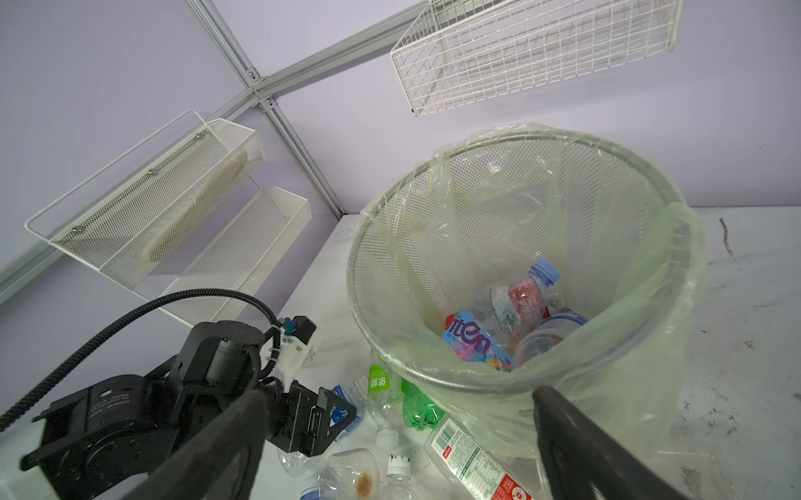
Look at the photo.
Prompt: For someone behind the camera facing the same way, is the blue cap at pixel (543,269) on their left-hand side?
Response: no

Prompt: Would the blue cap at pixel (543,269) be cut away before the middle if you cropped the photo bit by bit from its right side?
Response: yes

